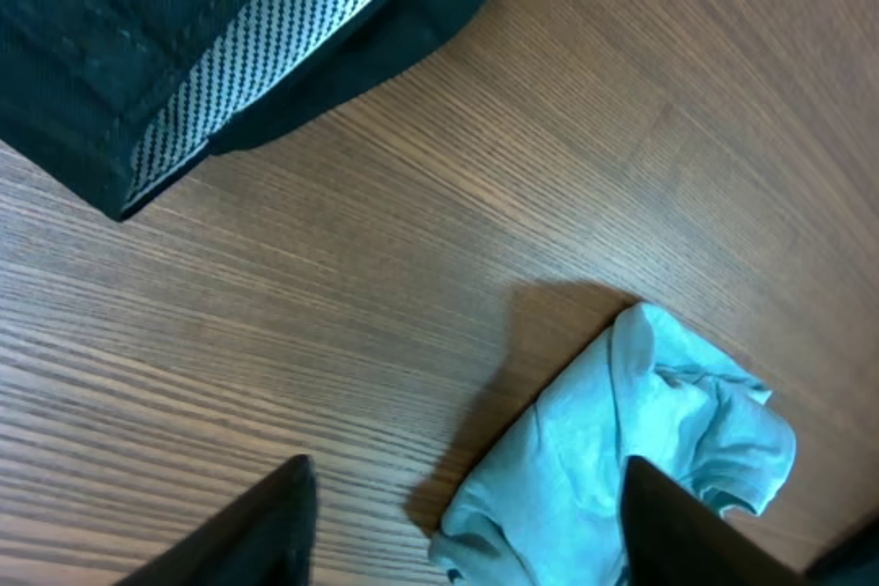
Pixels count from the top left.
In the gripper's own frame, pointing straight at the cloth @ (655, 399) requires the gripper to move down.
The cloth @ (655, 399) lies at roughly 31.4 centimetres from the camera.
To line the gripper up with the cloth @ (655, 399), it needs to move 10.8 centimetres to the right.
